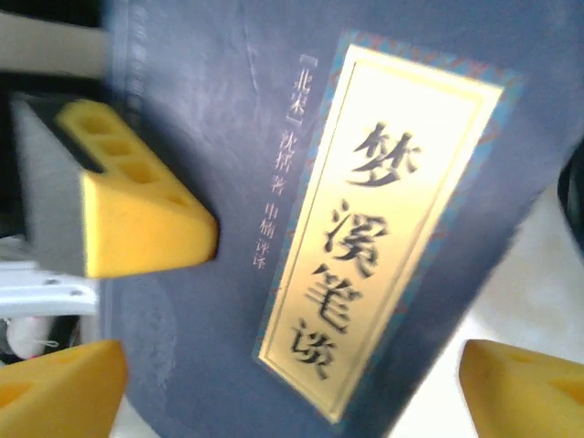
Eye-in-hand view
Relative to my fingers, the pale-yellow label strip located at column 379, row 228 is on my right.
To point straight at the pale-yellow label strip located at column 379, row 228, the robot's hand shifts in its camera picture up.
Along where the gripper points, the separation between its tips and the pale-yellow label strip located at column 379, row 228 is 5 millimeters.
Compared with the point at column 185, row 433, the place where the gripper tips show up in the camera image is higher.
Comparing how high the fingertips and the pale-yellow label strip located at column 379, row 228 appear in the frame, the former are lower.
